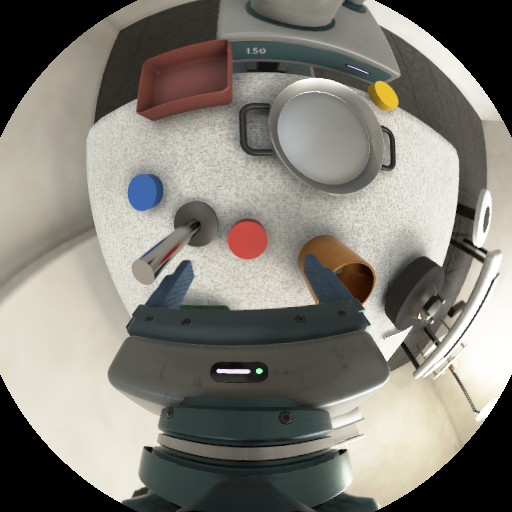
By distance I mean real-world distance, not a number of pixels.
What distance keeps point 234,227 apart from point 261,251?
51 millimetres

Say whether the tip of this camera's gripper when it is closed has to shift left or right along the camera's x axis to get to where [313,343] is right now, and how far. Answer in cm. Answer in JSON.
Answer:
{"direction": "right", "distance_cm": 2.9}

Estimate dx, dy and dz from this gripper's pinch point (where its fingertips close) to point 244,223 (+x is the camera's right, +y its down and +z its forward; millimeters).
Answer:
(-8, -53, 60)

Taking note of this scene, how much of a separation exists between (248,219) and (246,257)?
54 millimetres

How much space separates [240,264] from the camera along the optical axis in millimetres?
274

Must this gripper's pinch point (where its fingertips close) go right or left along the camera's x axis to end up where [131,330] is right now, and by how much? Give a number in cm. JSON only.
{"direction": "left", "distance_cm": 5.0}

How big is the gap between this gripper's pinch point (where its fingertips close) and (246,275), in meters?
0.122

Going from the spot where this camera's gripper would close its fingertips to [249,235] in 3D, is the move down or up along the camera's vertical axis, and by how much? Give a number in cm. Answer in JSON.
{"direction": "up", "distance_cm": 3.8}

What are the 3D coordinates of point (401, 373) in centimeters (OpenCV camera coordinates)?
(331.8, 267.9, 216.7)

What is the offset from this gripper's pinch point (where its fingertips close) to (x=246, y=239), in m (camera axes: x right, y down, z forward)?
(-0.005, -0.033, 0.070)

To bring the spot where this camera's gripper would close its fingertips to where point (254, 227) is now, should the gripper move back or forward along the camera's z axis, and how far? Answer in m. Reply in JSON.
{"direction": "forward", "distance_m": 0.063}

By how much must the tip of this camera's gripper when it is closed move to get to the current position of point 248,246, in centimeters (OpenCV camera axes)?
(-0.3, -2.3, 7.4)

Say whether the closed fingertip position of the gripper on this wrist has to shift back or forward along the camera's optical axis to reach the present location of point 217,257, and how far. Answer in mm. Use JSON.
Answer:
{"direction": "forward", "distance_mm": 104}

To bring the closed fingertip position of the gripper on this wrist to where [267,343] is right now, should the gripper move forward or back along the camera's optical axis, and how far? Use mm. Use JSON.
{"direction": "back", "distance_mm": 104}

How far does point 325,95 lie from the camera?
15.6 centimetres

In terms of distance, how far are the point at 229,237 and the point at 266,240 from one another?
51 millimetres

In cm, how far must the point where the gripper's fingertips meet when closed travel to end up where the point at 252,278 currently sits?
12.5

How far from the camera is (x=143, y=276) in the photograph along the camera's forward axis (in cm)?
11.0

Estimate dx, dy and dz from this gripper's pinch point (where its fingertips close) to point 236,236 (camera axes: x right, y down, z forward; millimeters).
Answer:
(-19, -37, 68)

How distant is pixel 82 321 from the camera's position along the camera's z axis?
1.506 feet
